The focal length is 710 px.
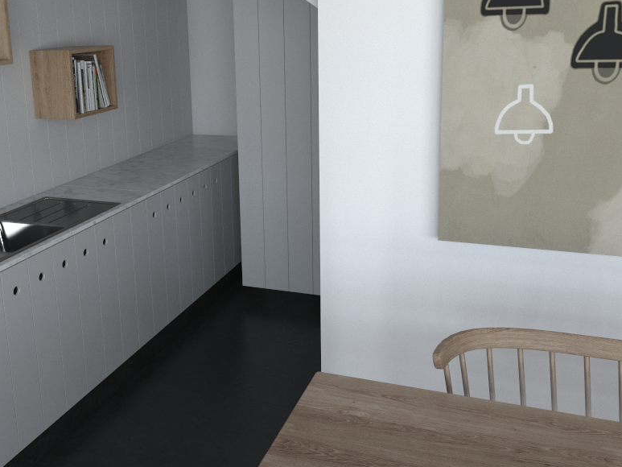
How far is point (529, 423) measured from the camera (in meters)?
1.65

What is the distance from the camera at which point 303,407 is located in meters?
1.69

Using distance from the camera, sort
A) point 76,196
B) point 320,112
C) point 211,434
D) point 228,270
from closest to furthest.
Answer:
1. point 320,112
2. point 211,434
3. point 76,196
4. point 228,270

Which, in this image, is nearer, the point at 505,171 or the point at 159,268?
the point at 505,171

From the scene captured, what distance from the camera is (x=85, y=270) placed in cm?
310

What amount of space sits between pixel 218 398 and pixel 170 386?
10.4 inches

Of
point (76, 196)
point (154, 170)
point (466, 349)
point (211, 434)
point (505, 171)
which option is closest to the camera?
point (466, 349)

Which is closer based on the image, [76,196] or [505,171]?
[505,171]

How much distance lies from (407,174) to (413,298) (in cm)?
49

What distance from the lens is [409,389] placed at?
177 centimetres

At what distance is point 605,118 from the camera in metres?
2.39

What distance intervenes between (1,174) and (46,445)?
4.17ft

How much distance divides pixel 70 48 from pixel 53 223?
973 millimetres

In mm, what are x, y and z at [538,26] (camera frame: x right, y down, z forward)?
(742, -680, 2358)

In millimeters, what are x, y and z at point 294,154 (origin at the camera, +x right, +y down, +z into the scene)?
(-94, -458, 4098)

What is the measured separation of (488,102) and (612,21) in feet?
1.47

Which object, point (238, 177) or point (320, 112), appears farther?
point (238, 177)

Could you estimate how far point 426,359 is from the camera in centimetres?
290

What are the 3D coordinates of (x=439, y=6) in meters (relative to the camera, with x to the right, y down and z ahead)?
(0.45, -0.80, 2.48)

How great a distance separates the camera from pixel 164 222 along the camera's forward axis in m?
3.75

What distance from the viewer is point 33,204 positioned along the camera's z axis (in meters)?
3.39

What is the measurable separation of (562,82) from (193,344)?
2.40 metres

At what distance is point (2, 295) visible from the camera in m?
2.60
